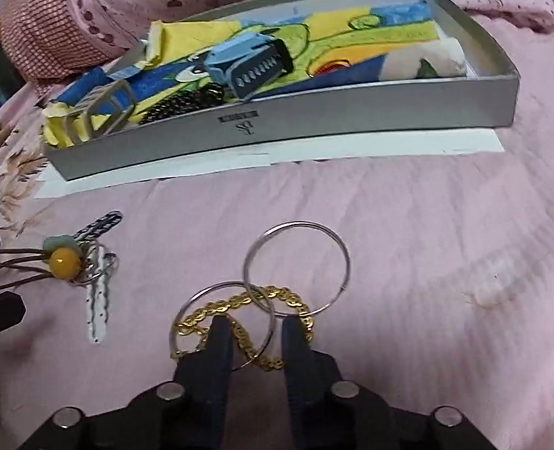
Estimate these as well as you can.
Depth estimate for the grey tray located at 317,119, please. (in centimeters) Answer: 18
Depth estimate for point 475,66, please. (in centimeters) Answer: 20
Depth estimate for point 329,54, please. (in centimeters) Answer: 26
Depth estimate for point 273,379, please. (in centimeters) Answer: 11
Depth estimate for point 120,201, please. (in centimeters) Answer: 21
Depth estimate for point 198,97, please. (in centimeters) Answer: 24
